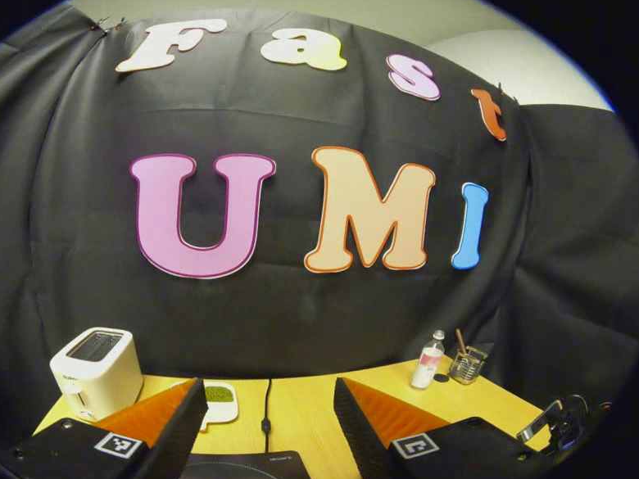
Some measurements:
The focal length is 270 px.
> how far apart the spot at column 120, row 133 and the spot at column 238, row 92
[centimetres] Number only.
28.9
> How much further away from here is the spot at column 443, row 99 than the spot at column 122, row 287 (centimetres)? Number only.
23.5
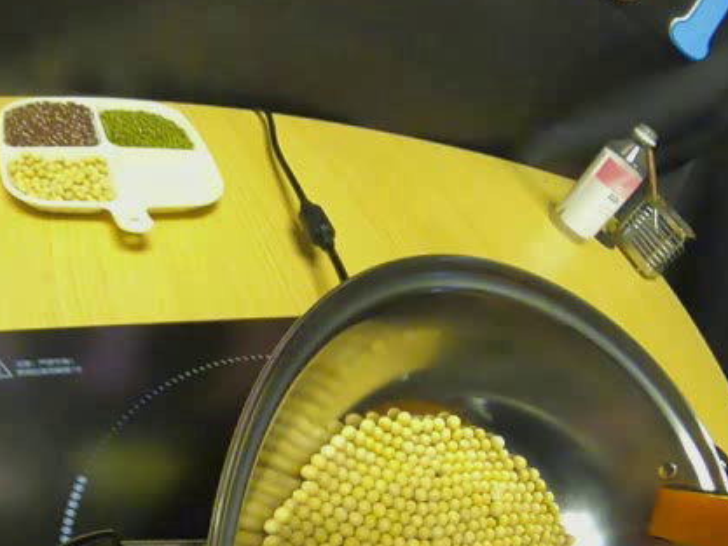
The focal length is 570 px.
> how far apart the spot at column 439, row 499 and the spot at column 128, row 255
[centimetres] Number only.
23.0
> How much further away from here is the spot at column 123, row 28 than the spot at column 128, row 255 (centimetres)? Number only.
7.6
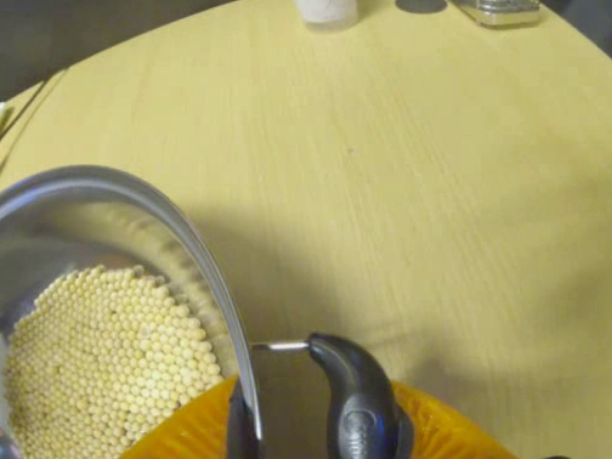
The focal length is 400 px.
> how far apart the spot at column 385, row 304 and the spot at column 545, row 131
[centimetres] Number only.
17.6
